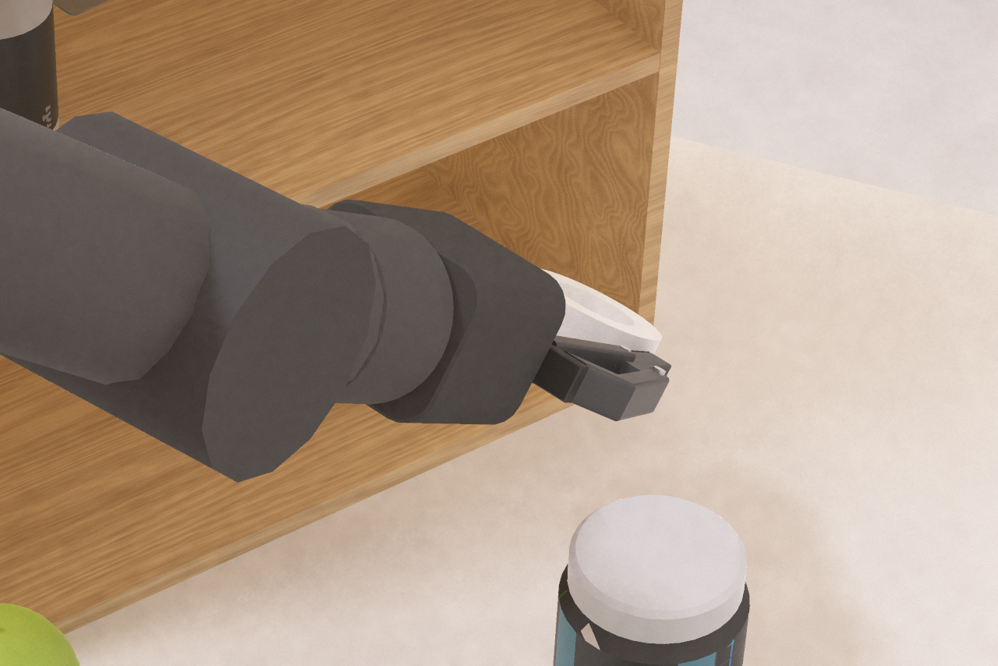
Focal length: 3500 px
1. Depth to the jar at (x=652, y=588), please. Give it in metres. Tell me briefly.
Estimated at 1.12 meters.
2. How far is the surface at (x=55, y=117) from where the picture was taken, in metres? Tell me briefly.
1.23 meters or so.
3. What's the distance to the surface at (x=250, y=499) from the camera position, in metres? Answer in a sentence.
That's 1.33 meters.
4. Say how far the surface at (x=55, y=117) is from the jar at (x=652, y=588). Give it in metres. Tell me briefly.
About 0.28 meters, straight-line.
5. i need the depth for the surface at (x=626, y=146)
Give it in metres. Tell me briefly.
Depth: 1.35 meters.
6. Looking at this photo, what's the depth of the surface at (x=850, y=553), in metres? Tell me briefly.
Maybe 1.34 meters.
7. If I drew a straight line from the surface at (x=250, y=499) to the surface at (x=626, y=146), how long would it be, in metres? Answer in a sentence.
They're about 0.20 meters apart.
